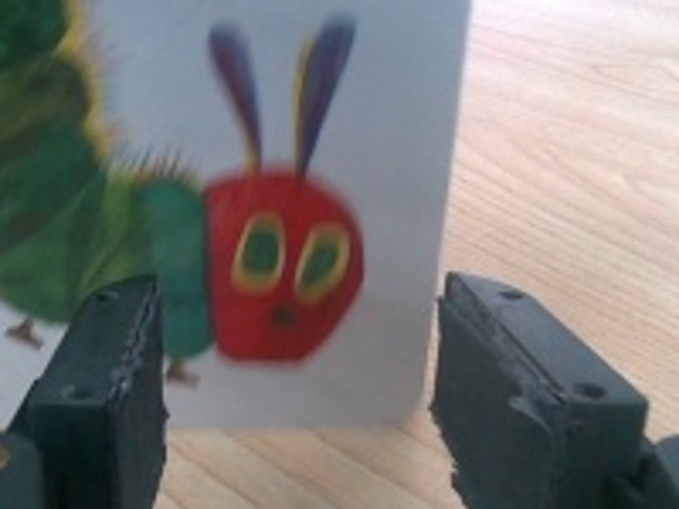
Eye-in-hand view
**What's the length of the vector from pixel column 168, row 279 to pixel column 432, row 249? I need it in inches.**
Roughly 1.8 in in a straight line.

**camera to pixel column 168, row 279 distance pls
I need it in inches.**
Its depth is about 4.9 in.

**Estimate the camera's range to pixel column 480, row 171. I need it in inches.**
Its depth is about 8.3 in.

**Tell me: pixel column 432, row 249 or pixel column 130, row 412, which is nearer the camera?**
Pixel column 130, row 412 is closer.

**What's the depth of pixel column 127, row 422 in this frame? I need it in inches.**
Pixel column 127, row 422 sits about 2.8 in away.

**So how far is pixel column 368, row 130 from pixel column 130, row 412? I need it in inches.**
About 2.2 in apart.

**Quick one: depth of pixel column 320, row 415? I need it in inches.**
It's roughly 5.8 in from the lens.

